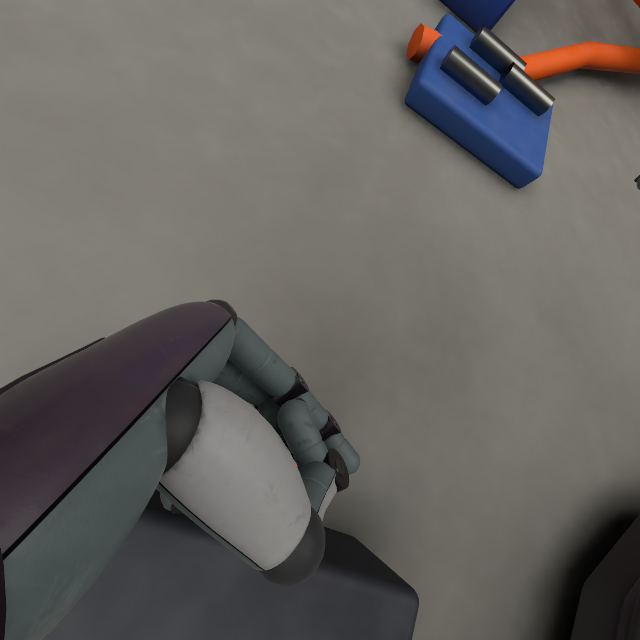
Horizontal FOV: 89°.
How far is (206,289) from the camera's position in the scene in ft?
0.941

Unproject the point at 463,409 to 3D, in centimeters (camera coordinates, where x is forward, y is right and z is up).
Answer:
(36.1, 16.1, -10.1)

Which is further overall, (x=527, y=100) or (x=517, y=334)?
(x=527, y=100)

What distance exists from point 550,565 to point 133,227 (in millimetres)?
553

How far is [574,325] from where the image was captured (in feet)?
1.525

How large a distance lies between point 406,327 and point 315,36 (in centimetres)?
37.9

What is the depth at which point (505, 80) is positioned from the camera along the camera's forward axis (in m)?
0.446

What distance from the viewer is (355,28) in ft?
1.414

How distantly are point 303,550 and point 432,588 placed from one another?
0.305 metres

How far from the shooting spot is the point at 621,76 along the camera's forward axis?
28.01 inches

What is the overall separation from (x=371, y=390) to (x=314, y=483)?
216 millimetres

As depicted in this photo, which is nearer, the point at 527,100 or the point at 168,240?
the point at 168,240

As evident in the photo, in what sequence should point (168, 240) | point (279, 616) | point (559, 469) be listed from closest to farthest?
point (279, 616)
point (168, 240)
point (559, 469)

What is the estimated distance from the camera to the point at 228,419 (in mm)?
80

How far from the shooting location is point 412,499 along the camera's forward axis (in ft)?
1.035

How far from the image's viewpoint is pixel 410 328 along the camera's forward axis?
35.8 cm

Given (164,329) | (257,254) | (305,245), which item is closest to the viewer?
(164,329)

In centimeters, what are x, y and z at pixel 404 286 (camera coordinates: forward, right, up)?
(36.8, 9.7, 3.8)

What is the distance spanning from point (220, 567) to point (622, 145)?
940 mm

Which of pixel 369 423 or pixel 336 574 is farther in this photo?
pixel 369 423

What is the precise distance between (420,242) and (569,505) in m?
0.365

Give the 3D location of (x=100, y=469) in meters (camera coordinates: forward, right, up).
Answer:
(0.055, -0.038, -0.026)

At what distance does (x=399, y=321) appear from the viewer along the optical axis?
35.5cm
